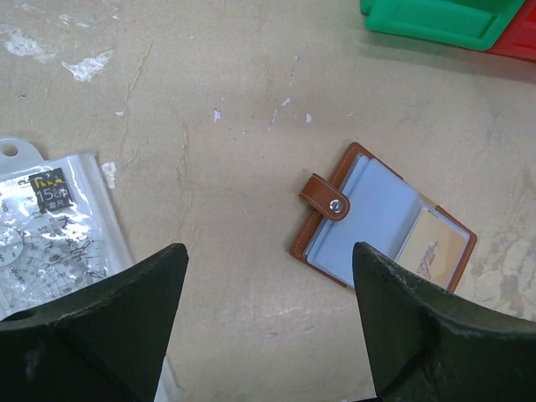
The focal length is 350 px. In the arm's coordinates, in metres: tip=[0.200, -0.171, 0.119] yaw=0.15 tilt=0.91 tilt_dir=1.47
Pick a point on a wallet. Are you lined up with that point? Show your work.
Wallet: pixel (376, 212)
Spot straight below the gripper: (228, 233)
Gap right in the image: about 0.116 m
Gap up in the image: about 0.016 m
Image right, in the arm's axes = (cos(yaw), sin(yaw)) = (cos(0.15), sin(0.15)) = (0.989, 0.149)
Image up, in the arm's axes = (-sin(yaw), cos(yaw)) = (-0.149, 0.989)
Move = gap right * image right + gap up * image up = 0.116 * (0.989, 0.149) + 0.016 * (-0.149, 0.989) = (0.112, 0.033) m
New position = tip + move = (0.200, -0.171) + (0.112, 0.033) = (0.312, -0.138) m
Distance to move = sqrt(0.112^2 + 0.033^2) = 0.117 m
Lined up (within 0.02 m)? 0.117 >= 0.02, so no
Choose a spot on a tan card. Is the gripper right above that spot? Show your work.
Tan card: pixel (431, 246)
Spot straight below the gripper: (228, 233)
Gap right in the image: about 0.173 m
Gap up in the image: about -0.014 m
Image right, in the arm's axes = (cos(yaw), sin(yaw)) = (cos(0.15), sin(0.15)) = (0.989, 0.149)
Image up, in the arm's axes = (-sin(yaw), cos(yaw)) = (-0.149, 0.989)
Move = gap right * image right + gap up * image up = 0.173 * (0.989, 0.149) + (-0.014) * (-0.149, 0.989) = (0.173, 0.012) m
New position = tip + move = (0.200, -0.171) + (0.173, 0.012) = (0.373, -0.159) m
Distance to move = sqrt(0.173^2 + 0.012^2) = 0.173 m
Lined up (within 0.02 m)? 0.173 >= 0.02, so no
